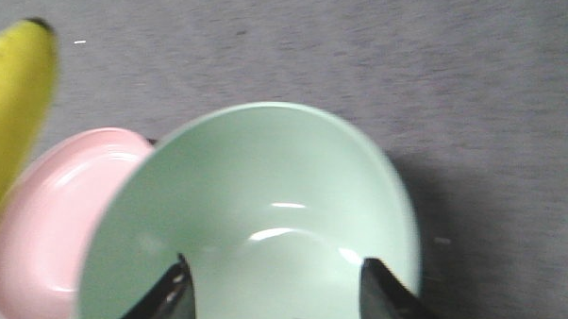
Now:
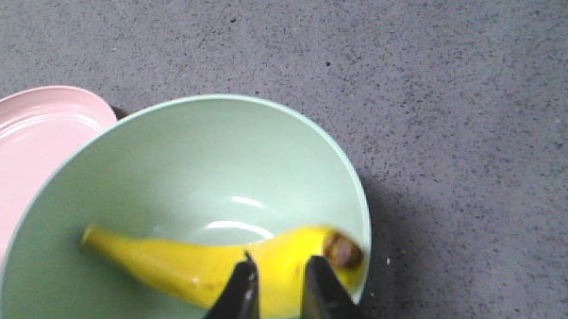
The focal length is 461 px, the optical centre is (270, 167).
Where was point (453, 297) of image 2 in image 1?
[513, 264]
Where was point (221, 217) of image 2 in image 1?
[266, 225]
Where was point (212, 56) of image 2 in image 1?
[229, 71]
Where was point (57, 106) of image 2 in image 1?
[96, 150]
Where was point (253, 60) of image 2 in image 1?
[268, 67]
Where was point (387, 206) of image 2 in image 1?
[427, 183]
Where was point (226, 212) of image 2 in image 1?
[268, 221]
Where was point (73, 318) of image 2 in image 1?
out of view
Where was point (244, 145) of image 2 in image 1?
[271, 153]
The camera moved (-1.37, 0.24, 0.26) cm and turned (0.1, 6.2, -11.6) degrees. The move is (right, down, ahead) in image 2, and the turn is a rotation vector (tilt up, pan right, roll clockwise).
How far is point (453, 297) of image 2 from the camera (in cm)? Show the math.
Match in image 1: (513, 264)
Lens distortion: small
Corrected for the turn = (513, 264) rotated by (-0.1, -6.2, 11.6) degrees = (430, 300)
Shift in x = 430 - 453 = -23 px
Pixels from centre = 430 - 270 = 160 px
Depth = (focal length × move right - pixels from centre × move ahead) / shift = (461 × (-1.37) - 160 × 0.26) / (-23) = (-631.57 - 41.6) / (-23) = -673.17 / (-23) = 29.3 cm
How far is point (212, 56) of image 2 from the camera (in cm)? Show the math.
Match in image 1: (229, 71)
Lens distortion: small
Corrected for the turn = (229, 71) rotated by (-0.1, -6.2, 11.6) degrees = (199, 59)
Shift in x = 199 - 212 = -13 px
Pixels from centre = 199 - 270 = -71 px
Depth = (focal length × move right - pixels from centre × move ahead) / shift = (461 × (-1.37) - (-71) × 0.26) / (-13) = (-631.57 - (-18.46)) / (-13) = -613.11 / (-13) = 47.2 cm
